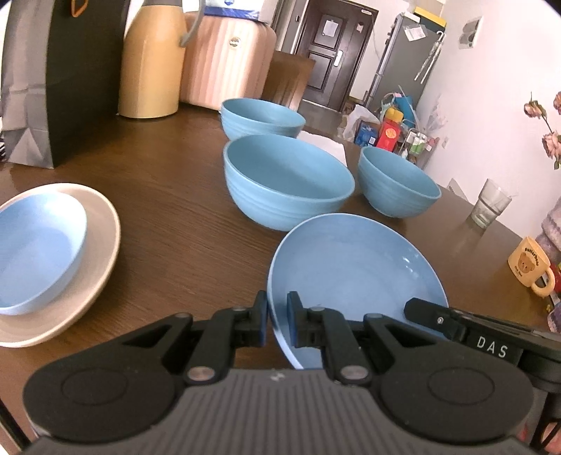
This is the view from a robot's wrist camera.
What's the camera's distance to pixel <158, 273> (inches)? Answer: 8.8 in
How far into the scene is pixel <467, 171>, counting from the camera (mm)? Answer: 1234 mm
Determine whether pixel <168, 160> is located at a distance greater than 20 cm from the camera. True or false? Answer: true
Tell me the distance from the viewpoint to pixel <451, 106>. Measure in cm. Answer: 162.5 cm
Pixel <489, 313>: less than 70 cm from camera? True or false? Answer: true
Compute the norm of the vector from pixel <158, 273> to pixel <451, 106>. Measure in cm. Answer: 234.5 cm
